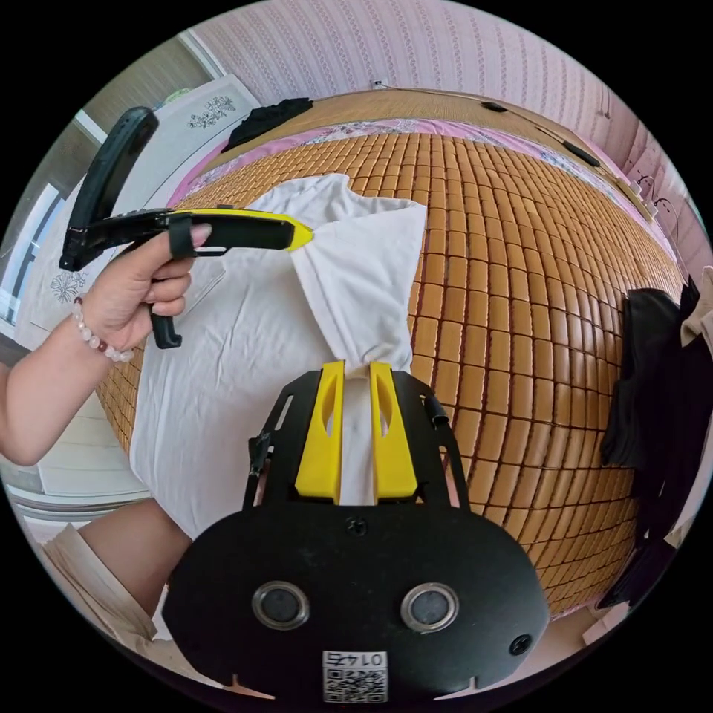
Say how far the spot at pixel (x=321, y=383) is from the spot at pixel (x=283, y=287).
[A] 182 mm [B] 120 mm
[A] 182 mm
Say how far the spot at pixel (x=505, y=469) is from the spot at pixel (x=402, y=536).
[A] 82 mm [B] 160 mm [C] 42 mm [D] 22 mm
[B] 160 mm
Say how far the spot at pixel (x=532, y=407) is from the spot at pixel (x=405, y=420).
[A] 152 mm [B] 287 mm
[A] 152 mm
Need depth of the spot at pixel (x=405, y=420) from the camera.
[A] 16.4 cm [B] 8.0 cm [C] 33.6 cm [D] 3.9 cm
[B] 8.0 cm
